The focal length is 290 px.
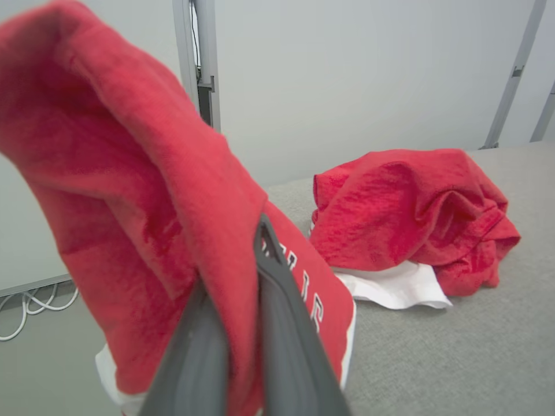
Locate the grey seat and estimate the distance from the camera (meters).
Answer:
(515,346), 0.216 meters

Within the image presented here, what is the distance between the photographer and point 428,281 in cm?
23.8

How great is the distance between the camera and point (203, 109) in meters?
0.612

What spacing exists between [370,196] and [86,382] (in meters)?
0.623

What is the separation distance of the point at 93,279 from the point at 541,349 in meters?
0.294

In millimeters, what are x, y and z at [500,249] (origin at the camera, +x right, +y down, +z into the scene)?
(217, 40, 291)

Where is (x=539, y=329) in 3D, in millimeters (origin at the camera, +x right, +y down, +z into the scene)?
(202, 94, 228)

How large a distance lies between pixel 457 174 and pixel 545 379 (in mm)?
149

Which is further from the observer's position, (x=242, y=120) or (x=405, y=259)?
(x=242, y=120)

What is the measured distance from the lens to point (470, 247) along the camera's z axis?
0.255 meters

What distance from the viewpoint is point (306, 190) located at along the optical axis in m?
0.444

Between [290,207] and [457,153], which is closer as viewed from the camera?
[457,153]

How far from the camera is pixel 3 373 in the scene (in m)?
0.495

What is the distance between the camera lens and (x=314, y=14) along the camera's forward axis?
0.617 m

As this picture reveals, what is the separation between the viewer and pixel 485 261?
25.3 cm

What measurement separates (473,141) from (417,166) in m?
1.085

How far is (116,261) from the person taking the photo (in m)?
0.092

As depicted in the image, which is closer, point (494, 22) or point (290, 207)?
point (290, 207)
